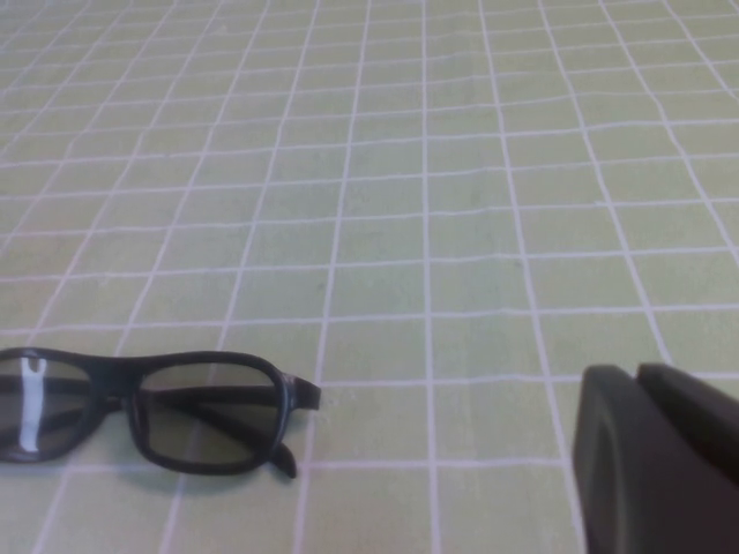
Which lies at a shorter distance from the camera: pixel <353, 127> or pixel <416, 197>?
pixel <416, 197>
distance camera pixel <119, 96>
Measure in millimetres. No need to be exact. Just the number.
621
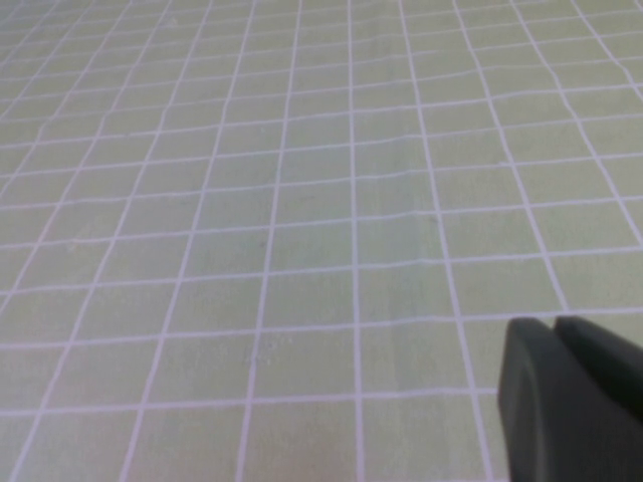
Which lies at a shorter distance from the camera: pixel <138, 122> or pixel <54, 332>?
pixel <54, 332>
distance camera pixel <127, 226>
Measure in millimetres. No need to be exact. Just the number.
422
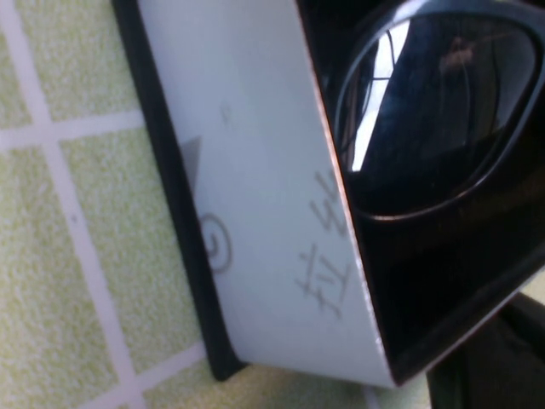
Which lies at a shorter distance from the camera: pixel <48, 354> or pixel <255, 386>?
pixel <48, 354>
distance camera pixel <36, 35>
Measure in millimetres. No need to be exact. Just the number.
85
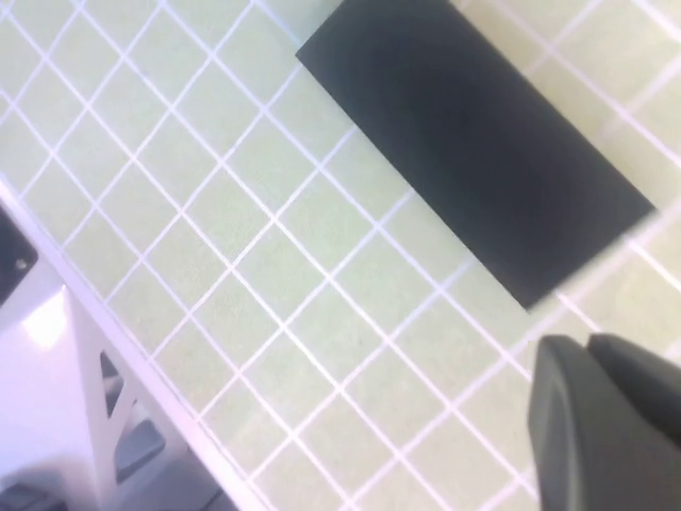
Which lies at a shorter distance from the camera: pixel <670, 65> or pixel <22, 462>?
pixel <670, 65>
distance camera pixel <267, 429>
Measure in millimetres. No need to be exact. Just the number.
371
